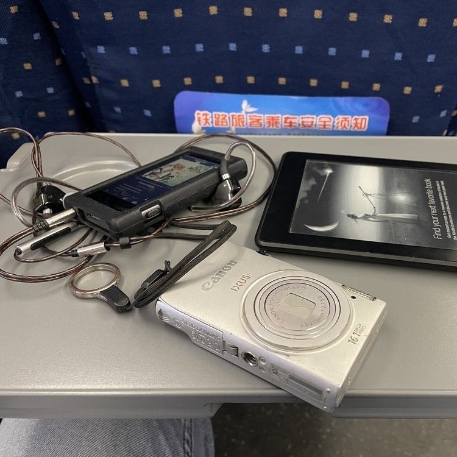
Tell me how long the silver canon ixus camera is, end to end. Use cm.
=> 9.1 cm
how long the metal clip located at (103, 290) is? Use cm.
=> 3.2 cm
Compare the real-world size of the plastic cable connector located at (55, 220) and the blue sign with white text. Which is larger?
=> the blue sign with white text
What's the end-to-end length of the black mp3 player? Use cm.
=> 10.0 cm
Range to the plastic cable connector located at (55, 220)? Use cm.
=> 29.9 cm
Need to know how long the metal cable ring located at (92, 270) is before moving on. Use cm.
=> 2.7 cm
